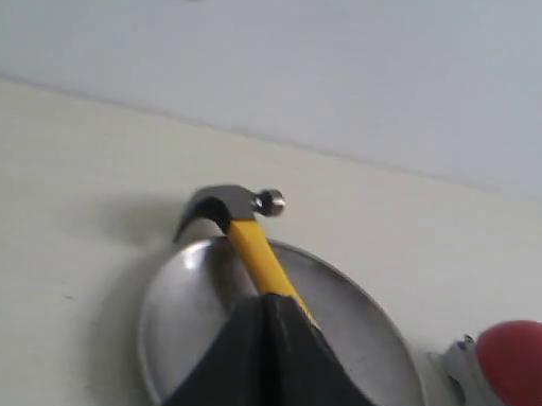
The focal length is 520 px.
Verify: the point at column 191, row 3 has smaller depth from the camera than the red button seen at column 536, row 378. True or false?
False
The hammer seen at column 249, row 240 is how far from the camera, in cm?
I'd estimate 37.5 centimetres.
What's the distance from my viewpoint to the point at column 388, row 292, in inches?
About 17.9 inches from the camera.
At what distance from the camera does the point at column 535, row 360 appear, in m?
Looks like 0.360 metres.
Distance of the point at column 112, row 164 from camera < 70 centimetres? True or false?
True
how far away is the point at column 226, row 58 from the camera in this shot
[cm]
The camera is 48.6 centimetres from the point at column 226, row 58.
